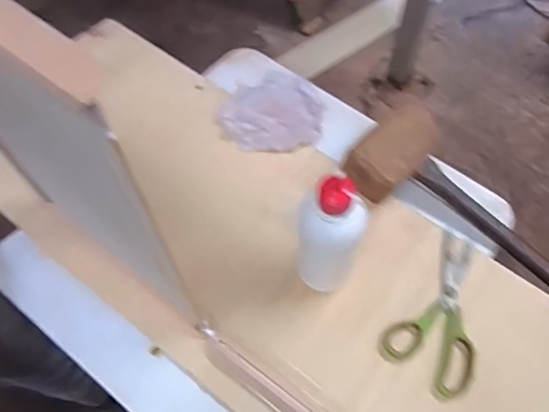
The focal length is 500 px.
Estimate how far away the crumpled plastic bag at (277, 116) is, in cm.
72.4
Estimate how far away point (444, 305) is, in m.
0.577
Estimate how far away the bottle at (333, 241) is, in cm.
52.8
